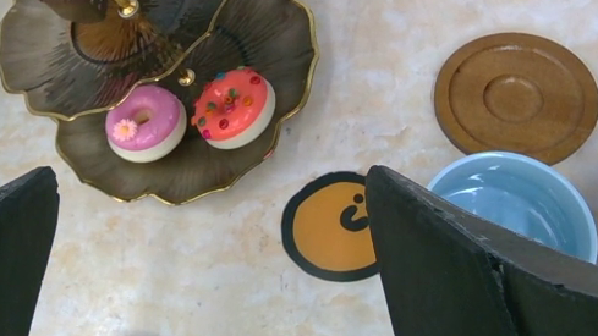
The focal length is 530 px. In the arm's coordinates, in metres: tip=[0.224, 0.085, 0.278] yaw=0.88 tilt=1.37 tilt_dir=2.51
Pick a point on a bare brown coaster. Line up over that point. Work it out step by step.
Bare brown coaster: pixel (515, 87)
Where the gripper would land: (329, 303)
Offset right in the image ≈ 0.155 m
Offset up in the image ≈ 0.145 m
Image right, in the arm's axes = (cos(yaw), sin(yaw)) = (cos(0.88), sin(0.88)) = (0.637, 0.771)
Image up, in the arm's axes = (-sin(yaw), cos(yaw)) = (-0.771, 0.637)
Move = offset right × image right + offset up × image up = 0.155 × (0.637, 0.771) + 0.145 × (-0.771, 0.637) = (-0.013, 0.212) m
Target = tip + move = (0.224, 0.085) + (-0.013, 0.212) = (0.211, 0.297) m
Distance to move = √((-0.013)² + 0.212²) = 0.212 m
Lined up to begin with (within 0.02 m)? 0.212 ≥ 0.02, so no
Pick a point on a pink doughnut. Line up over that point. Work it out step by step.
Pink doughnut: pixel (147, 117)
Where the gripper would land: (329, 303)
Offset right in the image ≈ -0.130 m
Offset up in the image ≈ 0.144 m
Image right, in the arm's axes = (cos(yaw), sin(yaw)) = (cos(0.88), sin(0.88)) = (0.637, 0.771)
Image up, in the arm's axes = (-sin(yaw), cos(yaw)) = (-0.771, 0.637)
Move = offset right × image right + offset up × image up = -0.130 × (0.637, 0.771) + 0.144 × (-0.771, 0.637) = (-0.194, -0.009) m
Target = tip + move = (0.224, 0.085) + (-0.194, -0.009) = (0.030, 0.076) m
Distance to move = √((-0.194)² + (-0.009)²) = 0.194 m
Lined up to begin with (within 0.02 m)? 0.194 ≥ 0.02, so no
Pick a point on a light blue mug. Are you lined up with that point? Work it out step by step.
Light blue mug: pixel (500, 185)
Where the gripper would land: (329, 303)
Offset right in the image ≈ 0.122 m
Offset up in the image ≈ 0.063 m
Image right, in the arm's axes = (cos(yaw), sin(yaw)) = (cos(0.88), sin(0.88)) = (0.637, 0.771)
Image up, in the arm's axes = (-sin(yaw), cos(yaw)) = (-0.771, 0.637)
Move = offset right × image right + offset up × image up = 0.122 × (0.637, 0.771) + 0.063 × (-0.771, 0.637) = (0.029, 0.134) m
Target = tip + move = (0.224, 0.085) + (0.029, 0.134) = (0.253, 0.219) m
Distance to move = √(0.029² + 0.134²) = 0.137 m
Lined up (within 0.02 m)? 0.137 ≥ 0.02, so no
